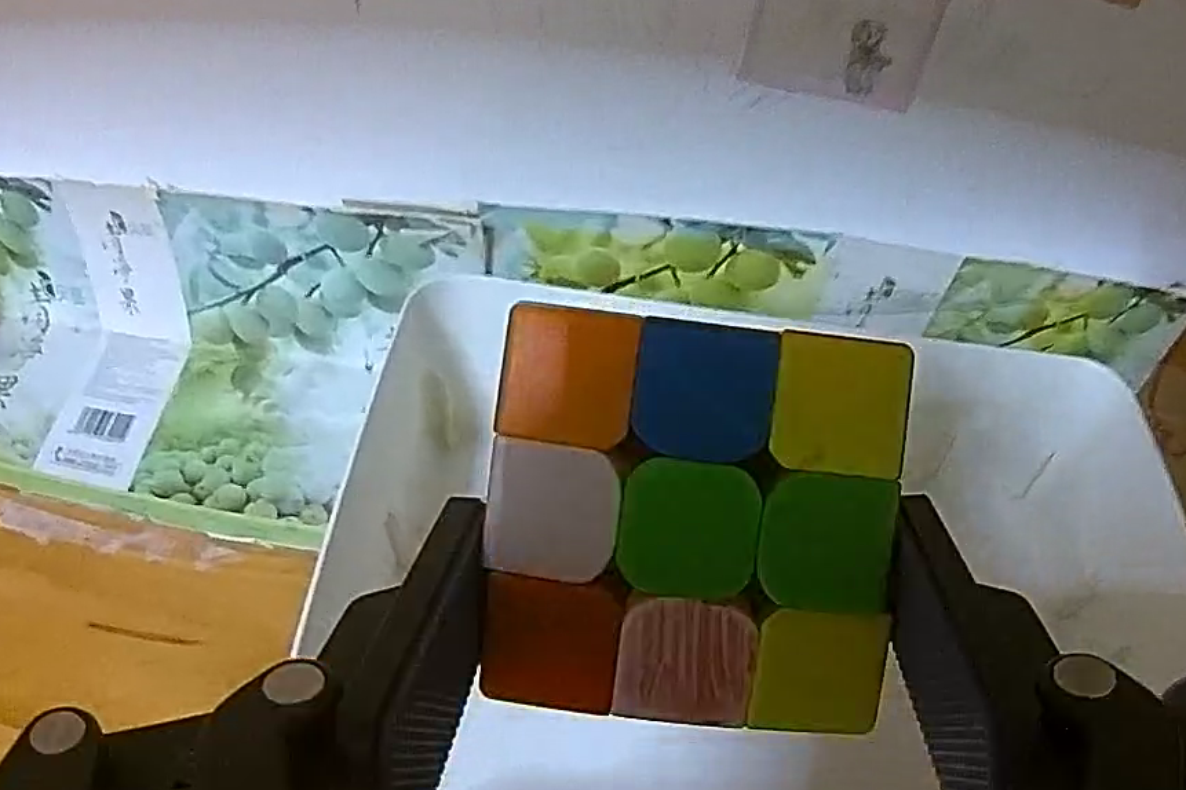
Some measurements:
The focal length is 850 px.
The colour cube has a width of 53 millimetres.
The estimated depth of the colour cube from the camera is 107 millimetres.
